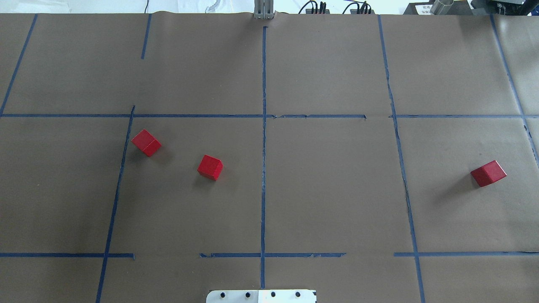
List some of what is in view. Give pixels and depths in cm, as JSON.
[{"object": "red block", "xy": [210, 167], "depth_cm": 78.8}, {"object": "aluminium frame post", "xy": [263, 9], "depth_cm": 98.9}, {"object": "red block far left side", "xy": [149, 145], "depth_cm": 80.7}, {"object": "white central pedestal column", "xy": [225, 296], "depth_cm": 71.1}]
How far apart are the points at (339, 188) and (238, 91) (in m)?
0.431
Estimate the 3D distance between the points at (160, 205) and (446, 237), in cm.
77.0
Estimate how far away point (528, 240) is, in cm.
77.7
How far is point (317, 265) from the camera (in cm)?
74.9
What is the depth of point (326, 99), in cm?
92.5
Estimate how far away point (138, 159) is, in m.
0.851
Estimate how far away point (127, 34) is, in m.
1.009
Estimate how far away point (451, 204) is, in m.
0.809
